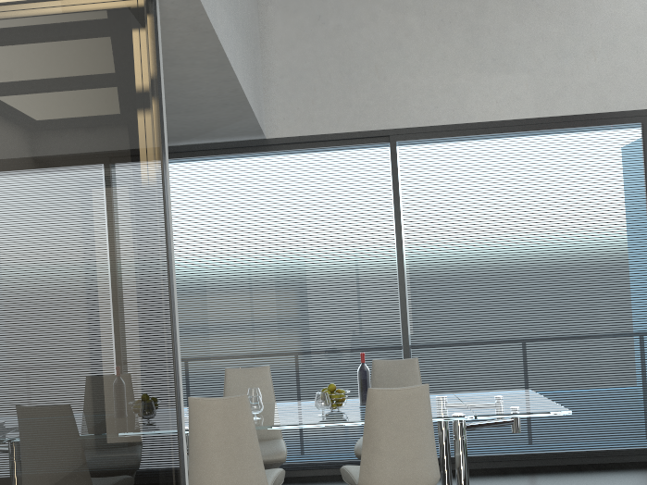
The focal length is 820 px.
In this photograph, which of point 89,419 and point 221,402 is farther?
point 221,402

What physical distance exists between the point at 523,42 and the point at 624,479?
11.0 ft

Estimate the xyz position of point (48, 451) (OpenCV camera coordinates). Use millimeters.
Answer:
(-596, 452, 1728)

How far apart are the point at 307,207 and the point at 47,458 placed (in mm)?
4908

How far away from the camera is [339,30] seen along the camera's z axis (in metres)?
6.63

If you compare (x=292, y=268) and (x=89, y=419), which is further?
(x=292, y=268)

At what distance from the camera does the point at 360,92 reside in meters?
6.59

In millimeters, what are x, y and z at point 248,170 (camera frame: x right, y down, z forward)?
(-604, -574, 6600)

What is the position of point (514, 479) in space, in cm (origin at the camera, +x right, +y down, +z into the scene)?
(139, 173, 599)

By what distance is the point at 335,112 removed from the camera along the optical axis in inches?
259

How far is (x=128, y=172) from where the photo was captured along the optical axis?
2621 mm

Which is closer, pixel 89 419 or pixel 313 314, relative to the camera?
pixel 89 419

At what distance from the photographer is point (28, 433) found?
63.9 inches

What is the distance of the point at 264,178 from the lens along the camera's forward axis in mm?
6572

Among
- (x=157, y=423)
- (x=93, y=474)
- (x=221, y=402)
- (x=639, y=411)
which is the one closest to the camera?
(x=93, y=474)

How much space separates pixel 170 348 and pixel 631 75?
4865mm

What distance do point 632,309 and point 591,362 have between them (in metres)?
0.51

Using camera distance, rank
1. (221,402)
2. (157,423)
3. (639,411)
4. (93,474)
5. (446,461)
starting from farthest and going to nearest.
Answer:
1. (639,411)
2. (446,461)
3. (221,402)
4. (157,423)
5. (93,474)

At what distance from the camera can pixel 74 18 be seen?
2.17 metres

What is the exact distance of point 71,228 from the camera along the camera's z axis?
79.0 inches

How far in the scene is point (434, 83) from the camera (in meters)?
6.59

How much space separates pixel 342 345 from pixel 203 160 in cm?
186

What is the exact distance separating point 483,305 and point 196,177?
249 cm
